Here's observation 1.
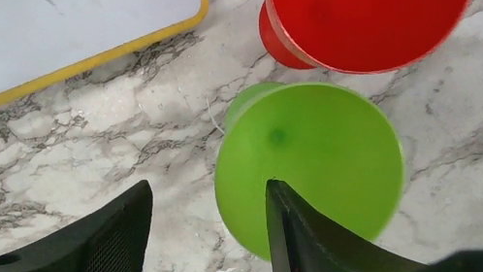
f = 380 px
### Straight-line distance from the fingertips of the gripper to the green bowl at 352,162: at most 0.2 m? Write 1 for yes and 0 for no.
1

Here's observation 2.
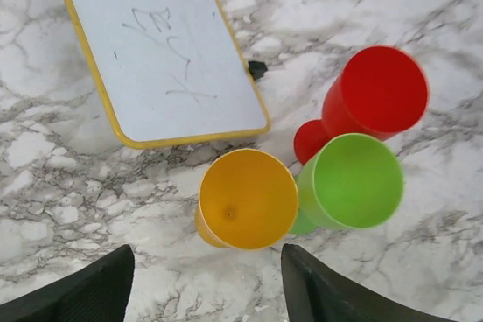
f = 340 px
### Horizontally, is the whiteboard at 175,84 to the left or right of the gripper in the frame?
Left.

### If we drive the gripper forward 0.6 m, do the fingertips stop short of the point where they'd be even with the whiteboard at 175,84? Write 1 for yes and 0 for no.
0

